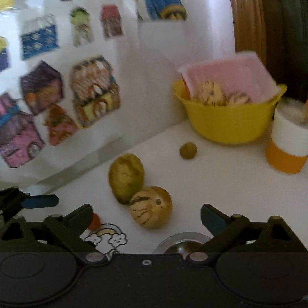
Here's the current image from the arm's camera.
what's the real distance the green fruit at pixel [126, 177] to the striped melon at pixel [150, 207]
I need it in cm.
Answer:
5.7 cm
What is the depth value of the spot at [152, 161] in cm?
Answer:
30.7 cm
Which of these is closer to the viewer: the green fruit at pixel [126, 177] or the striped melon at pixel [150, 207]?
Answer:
the striped melon
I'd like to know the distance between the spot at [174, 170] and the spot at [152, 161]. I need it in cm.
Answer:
4.4 cm
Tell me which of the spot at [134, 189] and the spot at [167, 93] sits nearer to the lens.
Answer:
the spot at [134, 189]
